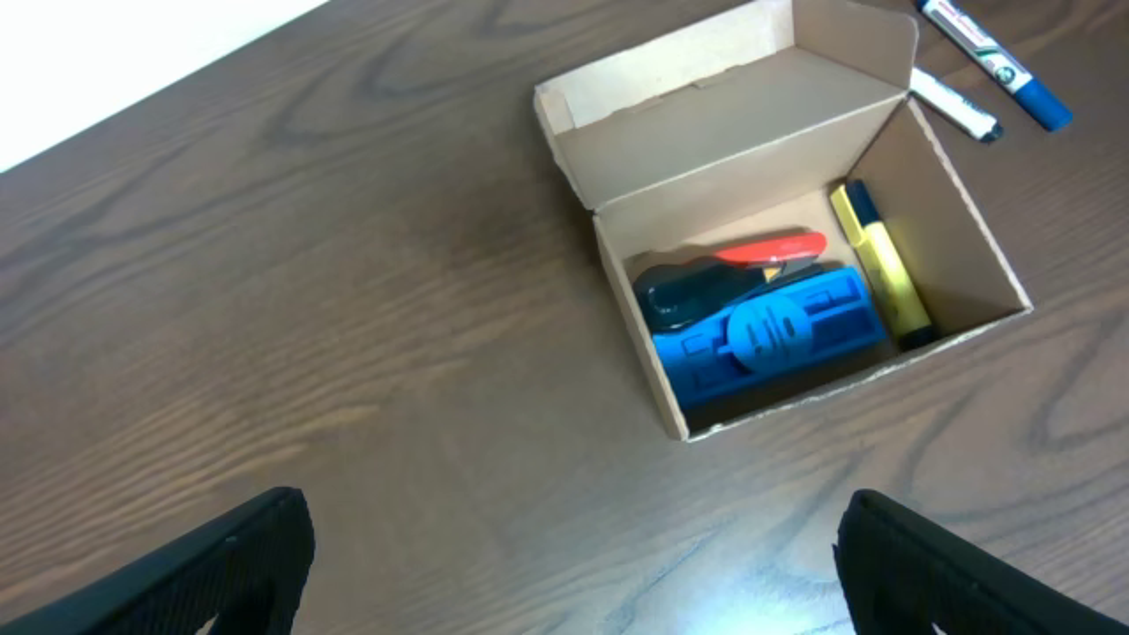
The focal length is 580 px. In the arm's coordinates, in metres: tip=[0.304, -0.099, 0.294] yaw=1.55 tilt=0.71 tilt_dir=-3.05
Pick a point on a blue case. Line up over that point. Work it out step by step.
Blue case: pixel (770, 336)
Spot straight below the gripper: (610, 477)
Gap right in the picture ≈ 0.103 m
Gap up in the picture ≈ 0.090 m
Picture right, in the arm's axes = (cos(yaw), sin(yaw)) = (cos(1.55), sin(1.55)) = (0.021, 1.000)
Picture up, in the arm's axes = (-sin(yaw), cos(yaw)) = (-1.000, 0.021)
Move = gap right * picture right + gap up * picture up = 0.103 * (0.021, 1.000) + 0.090 * (-1.000, 0.021) = (-0.088, 0.105) m
Goal = tip + move = (0.304, -0.099) + (-0.088, 0.105) = (0.216, 0.006) m
Length of the move = sqrt((-0.088)^2 + 0.105^2) = 0.137 m
Lined up before the move (within 0.02 m)? 0.137 >= 0.02, so no
